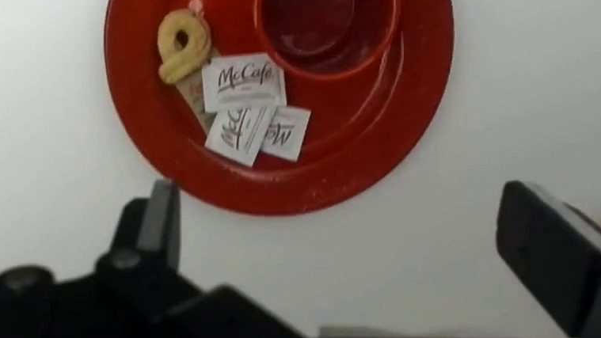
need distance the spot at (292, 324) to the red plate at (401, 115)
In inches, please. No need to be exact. about 8 inches
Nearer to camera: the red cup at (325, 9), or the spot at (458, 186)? the red cup at (325, 9)
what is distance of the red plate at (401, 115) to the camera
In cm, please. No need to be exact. about 47 centimeters
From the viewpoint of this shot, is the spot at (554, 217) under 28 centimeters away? yes
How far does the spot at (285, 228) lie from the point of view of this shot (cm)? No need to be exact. about 51 centimeters
